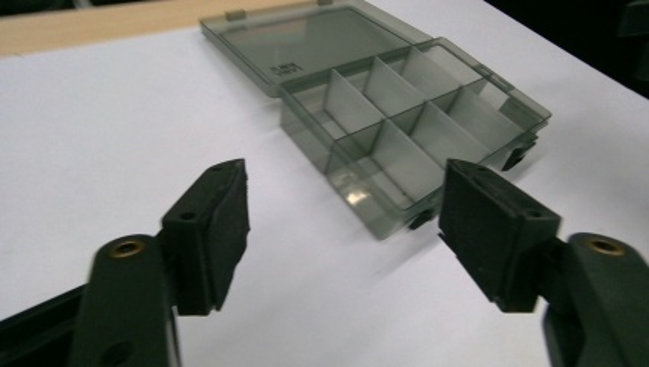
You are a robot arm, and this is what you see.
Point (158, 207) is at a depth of 20.7 cm.
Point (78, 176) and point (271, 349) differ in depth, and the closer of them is point (271, 349).
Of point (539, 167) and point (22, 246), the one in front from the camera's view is point (22, 246).
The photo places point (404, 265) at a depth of 21.5 cm.
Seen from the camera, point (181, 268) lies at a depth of 7.1 cm.
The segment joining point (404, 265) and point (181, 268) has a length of 17.0 cm.
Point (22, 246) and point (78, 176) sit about 5.1 cm from each other.
